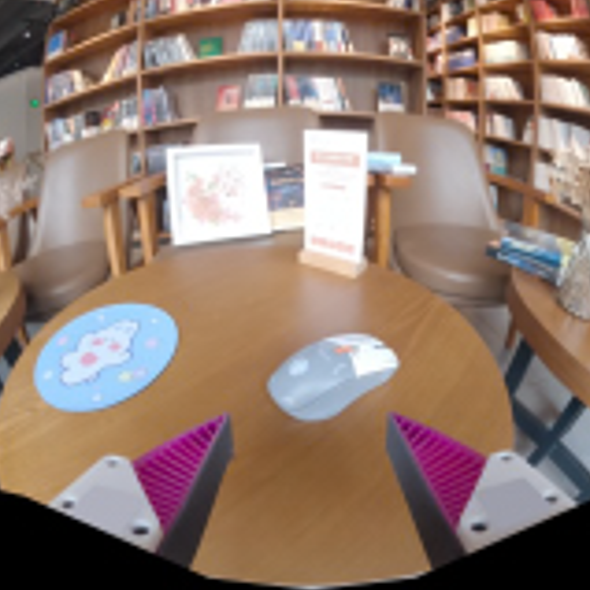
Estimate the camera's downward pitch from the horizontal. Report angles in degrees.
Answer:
31
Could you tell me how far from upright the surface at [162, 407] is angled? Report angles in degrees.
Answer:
90
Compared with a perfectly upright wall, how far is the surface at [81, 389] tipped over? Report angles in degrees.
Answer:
89
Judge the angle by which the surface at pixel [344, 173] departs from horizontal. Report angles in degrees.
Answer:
89
